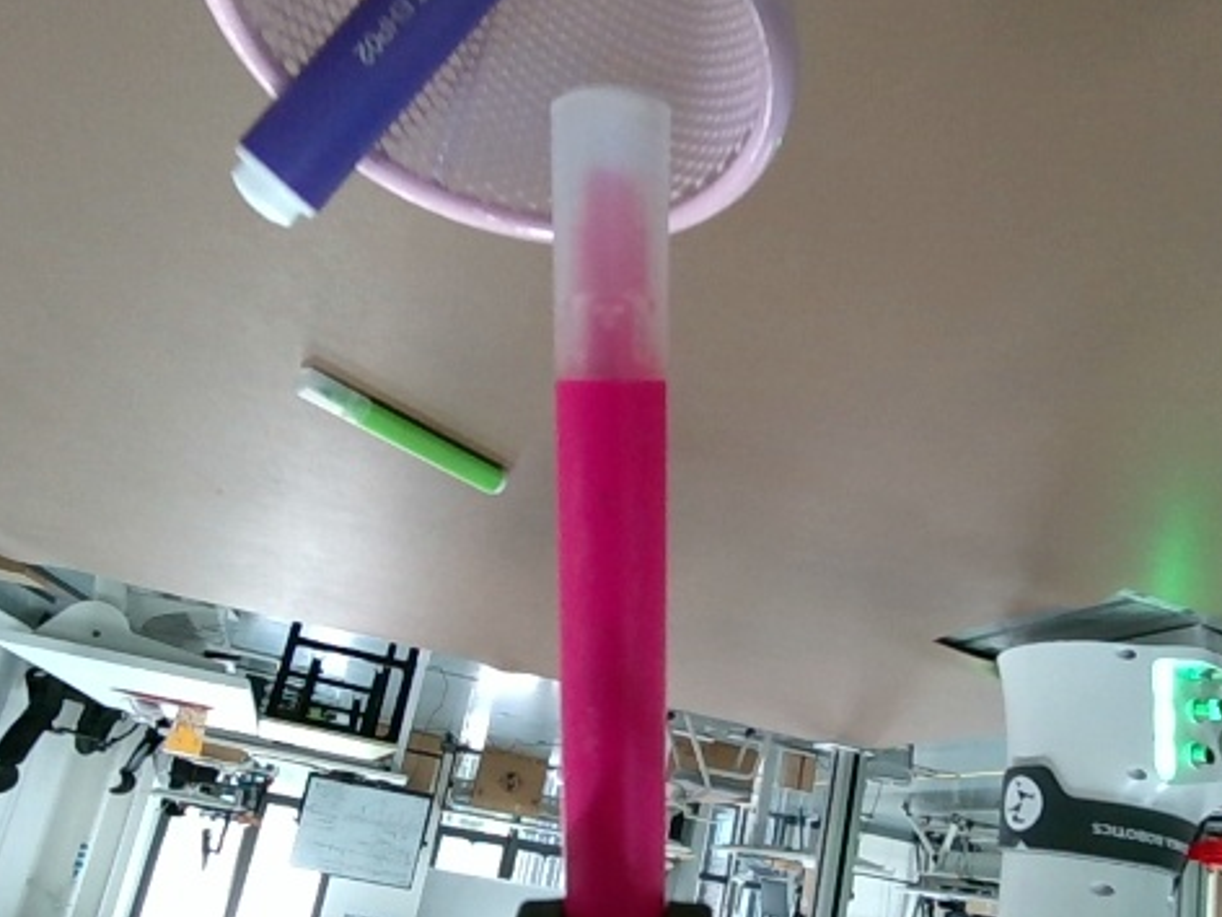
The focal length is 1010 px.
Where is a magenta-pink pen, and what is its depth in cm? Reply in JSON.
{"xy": [609, 128], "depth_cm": 12.1}
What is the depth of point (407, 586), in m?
0.894
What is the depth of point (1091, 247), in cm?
31.0
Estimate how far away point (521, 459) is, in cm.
55.9
